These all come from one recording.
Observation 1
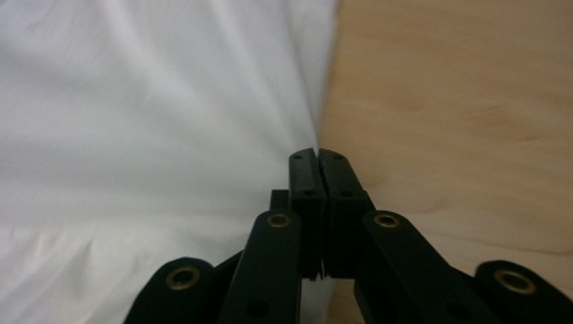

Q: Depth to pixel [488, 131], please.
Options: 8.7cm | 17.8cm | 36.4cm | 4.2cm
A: 17.8cm
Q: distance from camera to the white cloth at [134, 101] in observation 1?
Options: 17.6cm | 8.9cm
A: 17.6cm
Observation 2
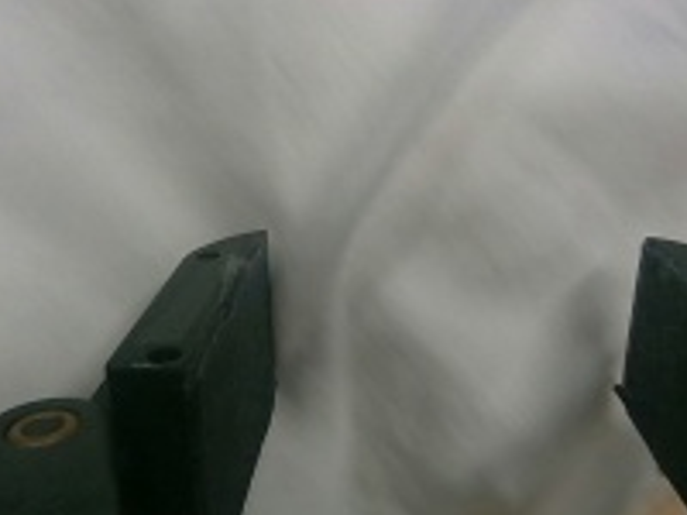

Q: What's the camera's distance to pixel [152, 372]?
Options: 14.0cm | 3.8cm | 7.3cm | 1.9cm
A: 7.3cm
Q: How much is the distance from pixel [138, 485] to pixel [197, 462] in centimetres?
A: 0.7cm
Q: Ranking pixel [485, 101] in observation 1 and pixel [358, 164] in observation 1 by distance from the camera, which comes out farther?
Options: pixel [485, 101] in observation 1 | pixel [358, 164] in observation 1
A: pixel [485, 101] in observation 1
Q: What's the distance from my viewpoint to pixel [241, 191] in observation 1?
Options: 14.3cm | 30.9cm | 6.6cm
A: 14.3cm
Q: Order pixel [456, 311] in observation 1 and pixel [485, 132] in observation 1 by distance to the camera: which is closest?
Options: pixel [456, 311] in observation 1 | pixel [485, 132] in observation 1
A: pixel [456, 311] in observation 1
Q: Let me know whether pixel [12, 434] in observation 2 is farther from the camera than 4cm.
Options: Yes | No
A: Yes
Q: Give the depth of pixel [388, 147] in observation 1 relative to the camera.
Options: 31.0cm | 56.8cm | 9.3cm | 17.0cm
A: 17.0cm
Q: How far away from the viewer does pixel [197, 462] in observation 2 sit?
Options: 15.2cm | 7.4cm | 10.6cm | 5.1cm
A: 7.4cm
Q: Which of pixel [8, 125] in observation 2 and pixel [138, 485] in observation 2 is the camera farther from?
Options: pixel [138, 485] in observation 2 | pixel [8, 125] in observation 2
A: pixel [8, 125] in observation 2
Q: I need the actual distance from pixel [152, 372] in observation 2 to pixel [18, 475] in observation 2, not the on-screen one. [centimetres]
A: 1.4cm
